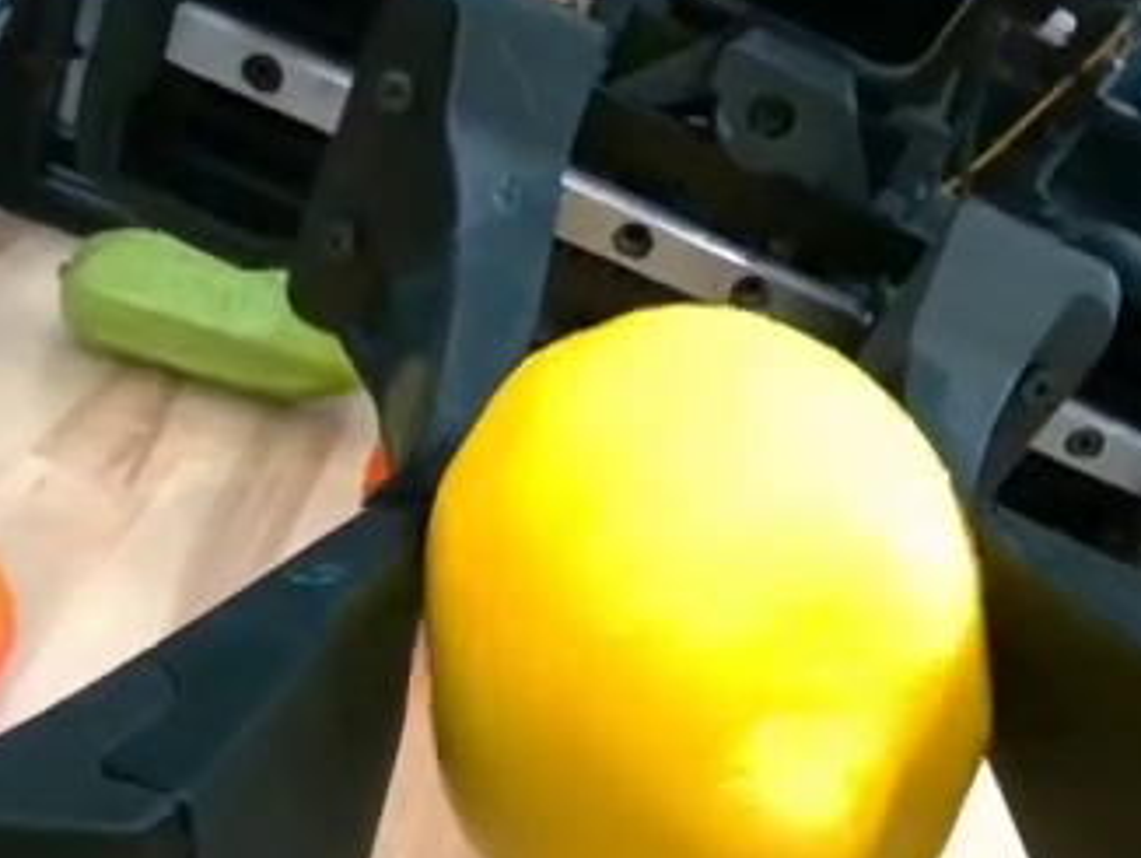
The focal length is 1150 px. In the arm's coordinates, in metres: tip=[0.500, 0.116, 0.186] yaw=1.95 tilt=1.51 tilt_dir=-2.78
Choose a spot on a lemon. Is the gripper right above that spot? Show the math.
Lemon: pixel (712, 642)
Going straight down, the gripper lands at: (713, 571)
Gap right in the image: about -0.007 m
Gap up in the image: about -0.025 m
Image right, in the arm's axes = (cos(yaw), sin(yaw)) = (cos(1.95), sin(1.95)) = (-0.370, 0.929)
Image up, in the arm's axes = (-sin(yaw), cos(yaw)) = (-0.929, -0.370)
Move = gap right * image right + gap up * image up = -0.007 * (-0.370, 0.929) + (-0.025) * (-0.929, -0.370) = (0.026, 0.003) m
Target = tip + move = (0.500, 0.116) + (0.026, 0.003) = (0.526, 0.119) m
Distance to move = sqrt(0.026^2 + 0.003^2) = 0.026 m
Lined up (within 0.02 m)? 0.026 >= 0.02, so no
